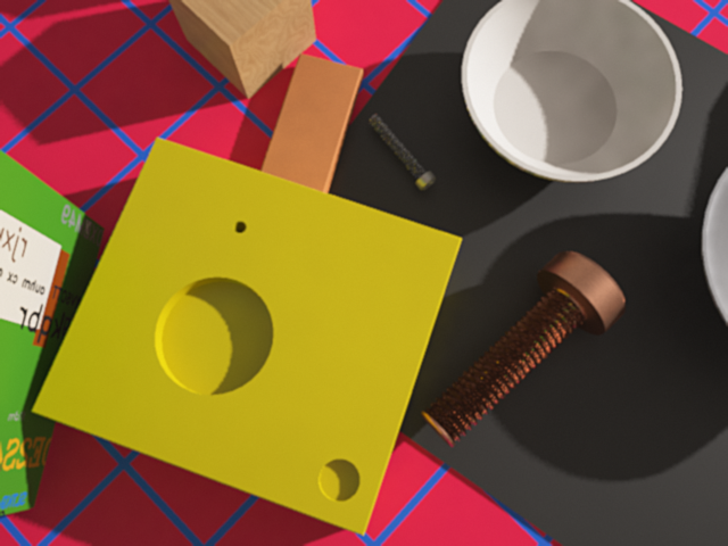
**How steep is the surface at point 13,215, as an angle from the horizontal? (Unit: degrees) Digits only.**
90

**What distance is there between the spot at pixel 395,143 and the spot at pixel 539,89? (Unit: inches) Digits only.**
3.0

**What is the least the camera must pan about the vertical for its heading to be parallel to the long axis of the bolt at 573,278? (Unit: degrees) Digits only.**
49

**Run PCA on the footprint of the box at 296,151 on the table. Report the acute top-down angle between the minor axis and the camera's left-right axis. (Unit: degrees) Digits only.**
16

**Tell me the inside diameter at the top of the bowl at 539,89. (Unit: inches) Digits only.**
3.7

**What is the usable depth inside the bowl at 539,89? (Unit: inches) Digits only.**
1.1

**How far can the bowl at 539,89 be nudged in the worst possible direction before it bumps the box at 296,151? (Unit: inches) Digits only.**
2.1

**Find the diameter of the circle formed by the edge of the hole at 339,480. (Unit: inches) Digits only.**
0.6

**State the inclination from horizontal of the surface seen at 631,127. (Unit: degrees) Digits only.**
51

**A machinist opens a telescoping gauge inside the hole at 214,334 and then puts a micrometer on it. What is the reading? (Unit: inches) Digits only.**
1.9

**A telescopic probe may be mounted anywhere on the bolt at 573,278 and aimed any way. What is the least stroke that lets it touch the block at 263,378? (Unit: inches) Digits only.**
0.3

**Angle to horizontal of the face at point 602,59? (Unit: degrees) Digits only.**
48

